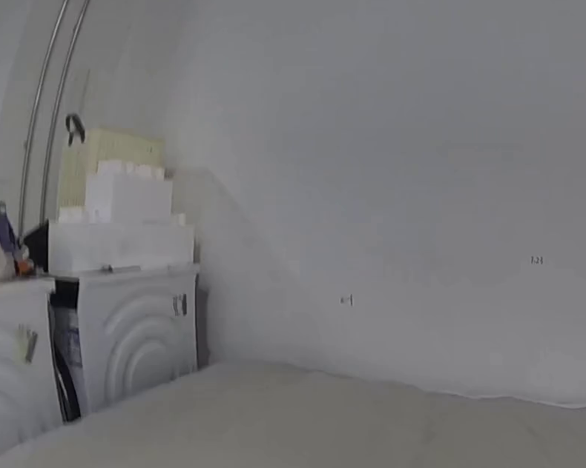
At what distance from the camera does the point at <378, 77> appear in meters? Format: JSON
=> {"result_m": 1.49}
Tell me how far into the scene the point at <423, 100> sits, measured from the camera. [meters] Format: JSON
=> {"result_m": 1.40}
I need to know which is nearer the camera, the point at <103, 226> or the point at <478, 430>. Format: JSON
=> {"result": "point at <478, 430>"}
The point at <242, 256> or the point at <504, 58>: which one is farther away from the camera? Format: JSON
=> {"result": "point at <242, 256>"}
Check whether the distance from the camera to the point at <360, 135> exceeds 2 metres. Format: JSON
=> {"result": false}
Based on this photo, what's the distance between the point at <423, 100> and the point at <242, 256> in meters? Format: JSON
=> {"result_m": 0.90}
